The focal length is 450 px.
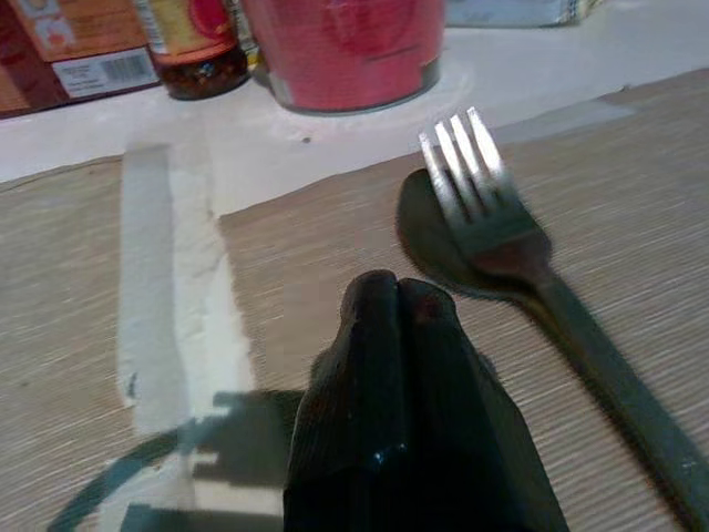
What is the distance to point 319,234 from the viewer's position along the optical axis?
0.554ft

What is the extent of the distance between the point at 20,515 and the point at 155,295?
0.236ft

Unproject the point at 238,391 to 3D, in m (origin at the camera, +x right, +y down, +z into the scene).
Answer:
(-0.032, 0.035, 0.123)

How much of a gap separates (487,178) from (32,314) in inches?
6.58

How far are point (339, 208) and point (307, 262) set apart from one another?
0.105 feet

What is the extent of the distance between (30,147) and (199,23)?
0.137 meters

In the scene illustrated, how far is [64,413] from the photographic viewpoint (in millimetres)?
125

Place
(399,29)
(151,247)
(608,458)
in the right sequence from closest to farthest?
1. (608,458)
2. (151,247)
3. (399,29)

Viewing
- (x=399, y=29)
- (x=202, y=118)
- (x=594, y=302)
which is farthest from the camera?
(x=202, y=118)

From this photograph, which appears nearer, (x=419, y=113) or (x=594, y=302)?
(x=594, y=302)

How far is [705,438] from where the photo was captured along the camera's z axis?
9.6 centimetres

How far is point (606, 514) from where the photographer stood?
88 millimetres

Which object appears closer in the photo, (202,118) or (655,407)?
(655,407)

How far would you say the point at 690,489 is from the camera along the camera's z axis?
88 mm

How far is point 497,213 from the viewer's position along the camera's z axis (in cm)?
14.7

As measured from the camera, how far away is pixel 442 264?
0.471ft

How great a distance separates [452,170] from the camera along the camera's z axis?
152mm

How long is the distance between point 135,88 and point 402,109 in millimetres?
215

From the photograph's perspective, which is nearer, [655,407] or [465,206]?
[655,407]

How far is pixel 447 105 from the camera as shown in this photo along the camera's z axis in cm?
24.0

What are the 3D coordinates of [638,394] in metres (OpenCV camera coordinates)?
(0.066, 0.030, 0.104)

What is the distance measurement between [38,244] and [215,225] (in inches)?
3.20

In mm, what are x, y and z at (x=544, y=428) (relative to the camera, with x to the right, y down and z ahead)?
(44, 38, 103)
